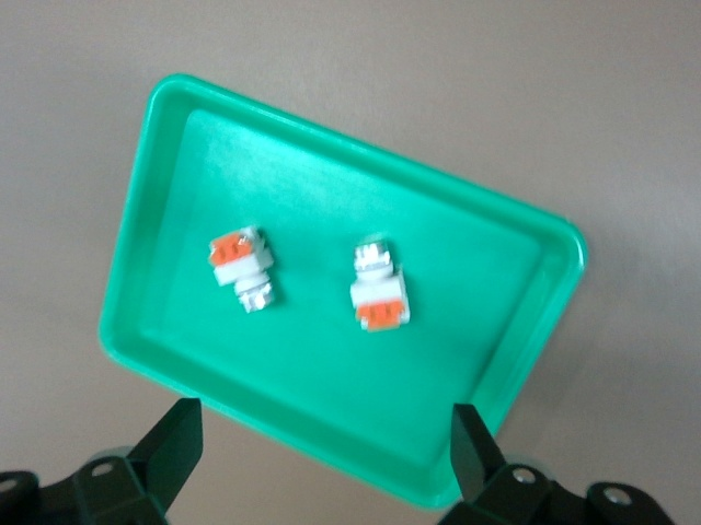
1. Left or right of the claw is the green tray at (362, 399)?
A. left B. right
B. right
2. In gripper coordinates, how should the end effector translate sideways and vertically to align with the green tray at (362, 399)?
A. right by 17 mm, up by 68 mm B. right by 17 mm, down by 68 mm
B. right by 17 mm, down by 68 mm
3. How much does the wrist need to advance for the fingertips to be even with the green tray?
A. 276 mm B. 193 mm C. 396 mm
B. 193 mm
